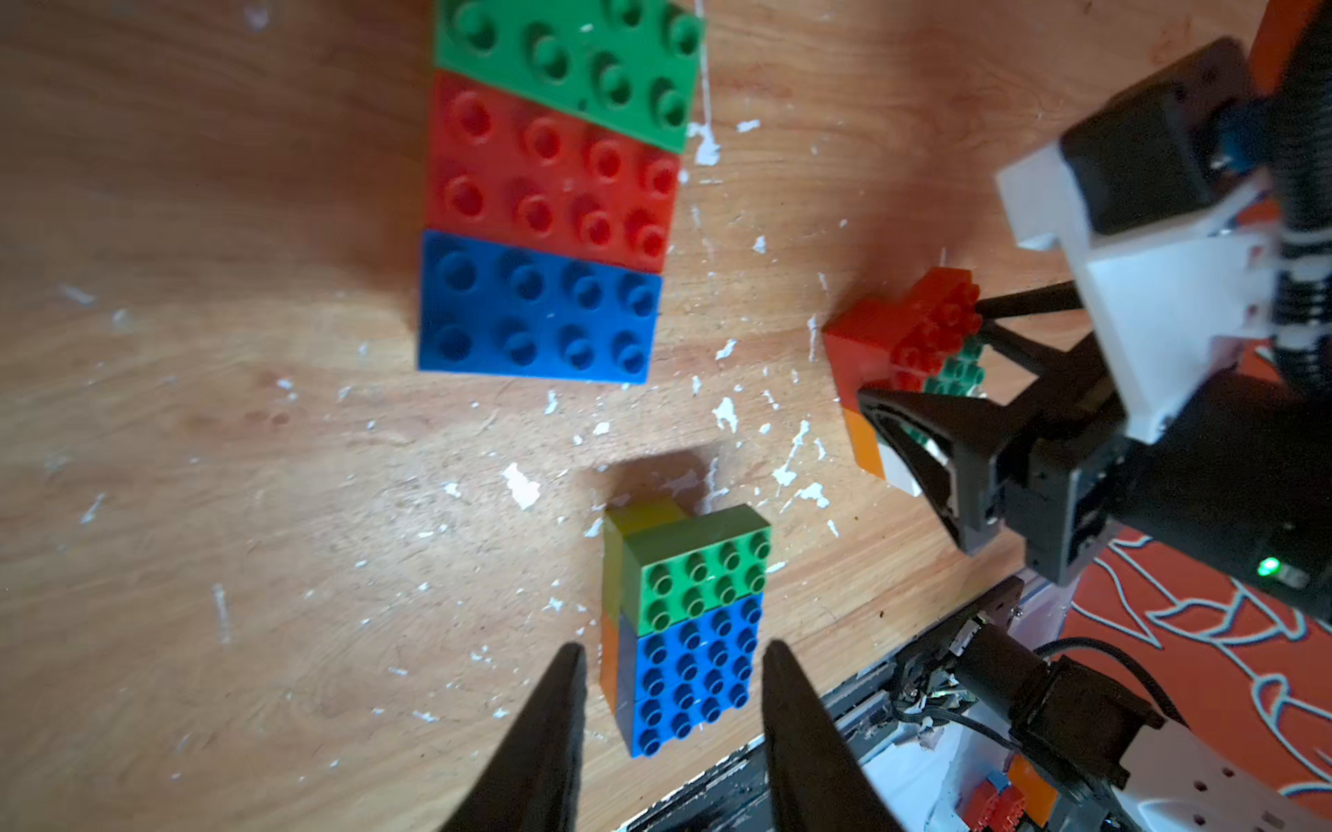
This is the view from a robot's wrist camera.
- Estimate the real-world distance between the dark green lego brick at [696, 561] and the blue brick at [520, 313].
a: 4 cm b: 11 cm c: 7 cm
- b: 11 cm
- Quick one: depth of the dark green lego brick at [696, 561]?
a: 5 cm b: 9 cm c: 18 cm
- c: 18 cm
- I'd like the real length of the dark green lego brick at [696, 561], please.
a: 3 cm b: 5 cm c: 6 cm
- c: 6 cm
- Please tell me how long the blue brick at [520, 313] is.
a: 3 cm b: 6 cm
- b: 6 cm
